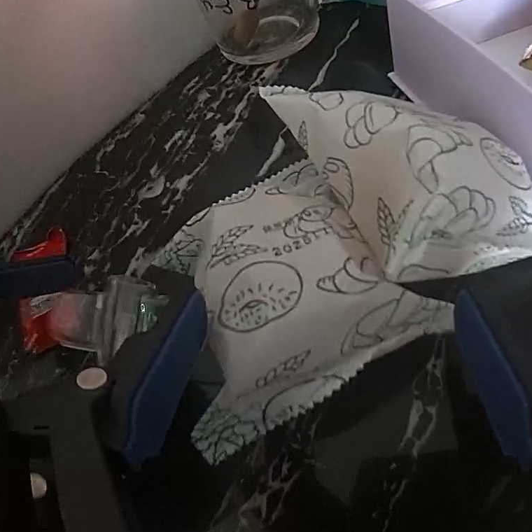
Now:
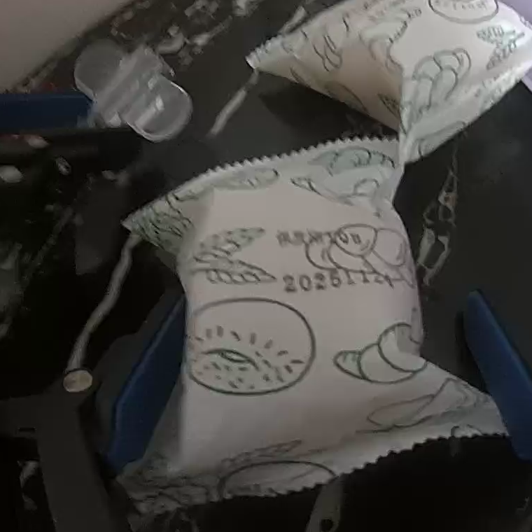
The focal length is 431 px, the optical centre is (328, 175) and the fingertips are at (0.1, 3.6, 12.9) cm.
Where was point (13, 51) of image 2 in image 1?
[1, 192]
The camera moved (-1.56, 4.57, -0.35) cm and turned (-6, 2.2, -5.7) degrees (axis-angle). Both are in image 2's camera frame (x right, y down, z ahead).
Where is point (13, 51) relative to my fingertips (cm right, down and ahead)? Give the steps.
Same point in image 1: (1, 192)
Lens distortion: too large to triangulate
Depth ≈ 21.0 cm
Right of the camera ≈ -19.8 cm
Down from the camera ≈ -7.8 cm
Offset = (right, down, depth) - fingertips = (-19.8, -7.8, 21.0) - (0.1, 3.6, 12.9) = (-19.9, -11.4, 8.1) cm
Is that point where the fingertips would close? no
